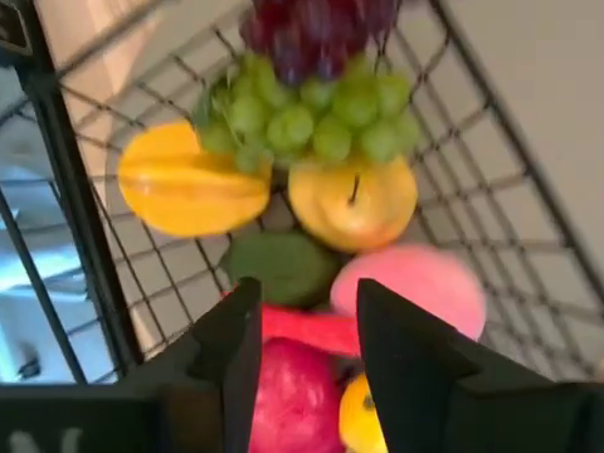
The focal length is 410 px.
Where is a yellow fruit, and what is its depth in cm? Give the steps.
Pixel: (186, 189)
Endpoints: (123, 149), (253, 218)
Apparent size = √((253 − 123)² + (218 − 149)²) = 147 px
Actual size ≈ 9.0 cm
Distance = focal length × actual size ÷ apparent size = 410 × 9.0 ÷ 147 = 25.1 cm
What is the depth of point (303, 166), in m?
0.207
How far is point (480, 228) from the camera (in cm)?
24.8
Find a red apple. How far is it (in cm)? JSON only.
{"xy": [293, 397], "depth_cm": 20.7}
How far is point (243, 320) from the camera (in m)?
0.076
